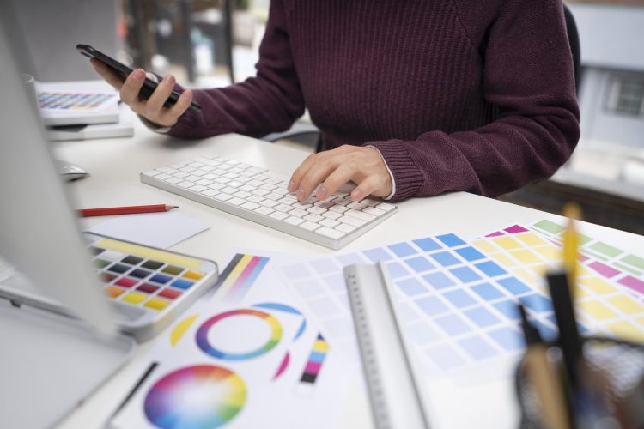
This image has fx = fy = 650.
The paint palette tin: how wide?
[A] 0.09 m
[B] 0.14 m
Answer:
A
What's the span of the white keyboard along its longest direction?
[A] 0.13 m
[B] 0.25 m
Answer:
B
What's the z-distance of the paint palette tin from the camera?
[A] 0.54 m
[B] 0.95 m
[C] 1.68 m
Answer:
A
Say the depth of the red pencil.
[A] 0.28 m
[B] 0.68 m
[C] 0.43 m
Answer:
B
Compare the white keyboard with the black smartphone at 126,71: which one is closer to the camera?
[A] the white keyboard
[B] the black smartphone
Answer:
A
